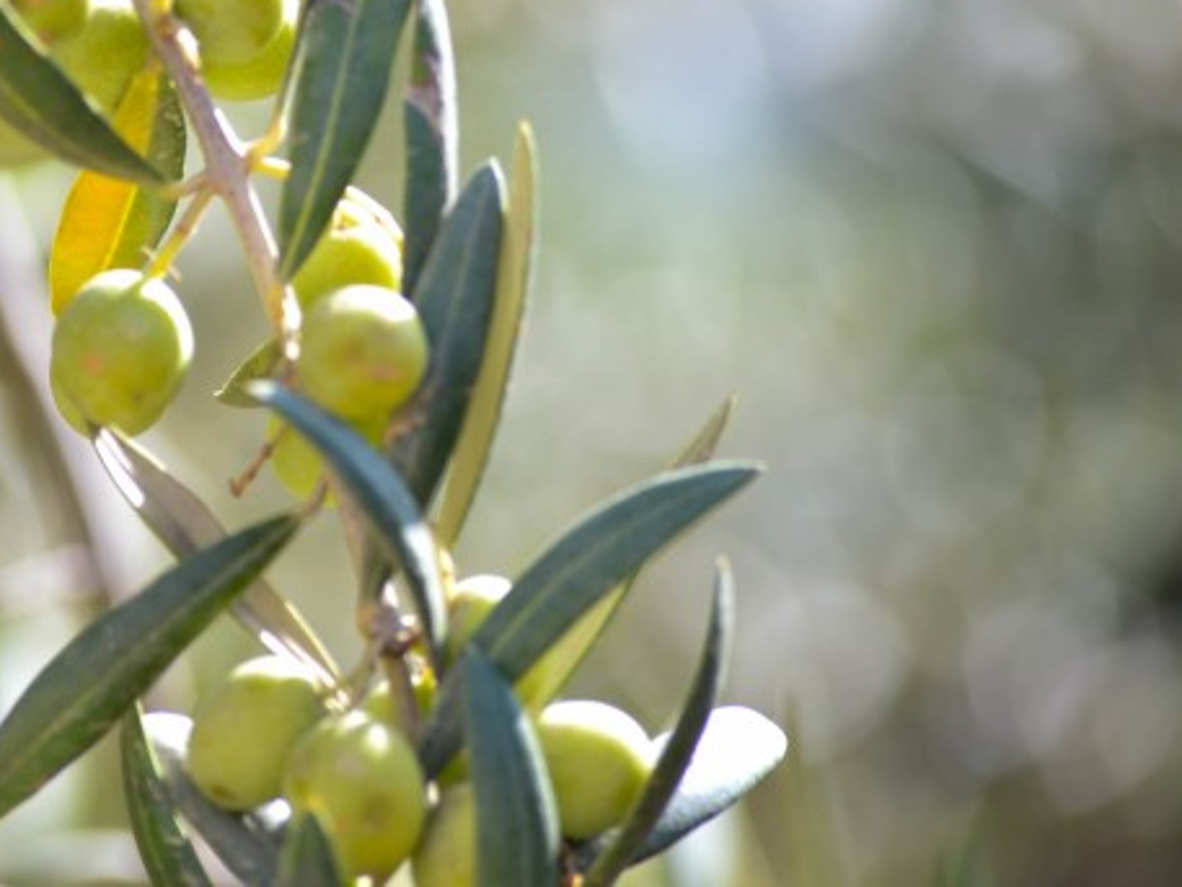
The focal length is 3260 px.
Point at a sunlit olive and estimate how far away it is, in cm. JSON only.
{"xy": [252, 730], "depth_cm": 37.4}
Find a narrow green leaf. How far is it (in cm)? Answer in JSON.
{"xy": [495, 345], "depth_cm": 38.6}
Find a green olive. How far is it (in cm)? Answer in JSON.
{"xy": [360, 792], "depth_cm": 34.8}
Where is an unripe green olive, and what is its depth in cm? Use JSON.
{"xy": [122, 350], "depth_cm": 38.3}
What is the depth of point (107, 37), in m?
0.397
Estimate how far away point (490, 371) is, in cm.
38.7
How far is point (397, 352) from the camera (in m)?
0.364
